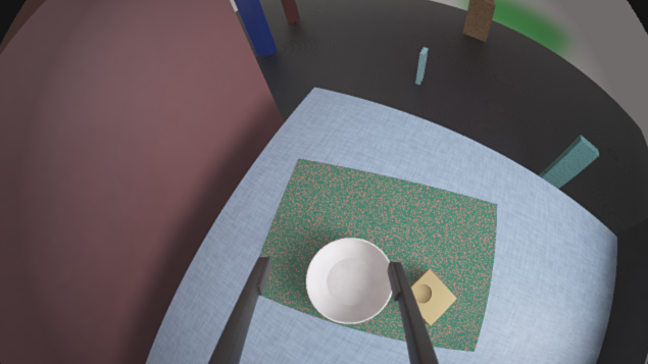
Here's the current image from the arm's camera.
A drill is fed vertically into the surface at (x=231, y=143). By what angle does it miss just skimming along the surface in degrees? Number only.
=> 0
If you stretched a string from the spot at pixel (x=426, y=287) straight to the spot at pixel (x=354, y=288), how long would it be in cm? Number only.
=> 11.7
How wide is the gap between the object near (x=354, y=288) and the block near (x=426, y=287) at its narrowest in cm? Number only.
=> 2.2
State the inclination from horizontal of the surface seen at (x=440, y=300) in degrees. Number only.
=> 0
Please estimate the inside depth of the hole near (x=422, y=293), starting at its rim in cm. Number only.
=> 0.6
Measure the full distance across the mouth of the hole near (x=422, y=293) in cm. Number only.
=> 3.1
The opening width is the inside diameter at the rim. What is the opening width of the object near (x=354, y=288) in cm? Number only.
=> 13.0
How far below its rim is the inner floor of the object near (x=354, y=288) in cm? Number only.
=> 3.3
